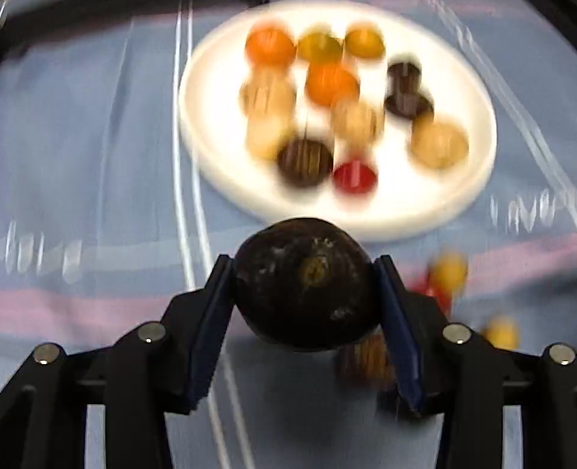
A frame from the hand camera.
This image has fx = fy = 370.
**Question:** Say the depth of the spot at x=250, y=438. (in meters) Roughly is fine.
**Answer:** 0.19

**Question:** Check whether the distance from the camera to the dark fruit at pixel x=306, y=289 exceeds 0.2 metres.
**Answer:** No

**Question:** I'm trying to figure out if the white plate at pixel x=477, y=154 or the spot at x=347, y=240 is closer to the camera. Which?
**Answer:** spot at x=347, y=240

**Question:** How far away does the spot at x=381, y=346 sit from the point where this was shot (meters)? Roughly is fine.
**Answer:** 0.19

**Question:** am i right that the desk at pixel x=34, y=208 is further from camera than the spot at x=192, y=336
**Answer:** Yes

**Question:** What's the distance from my viewpoint to the spot at x=288, y=3 (meters)? Roughly is fine.
**Answer:** 0.36

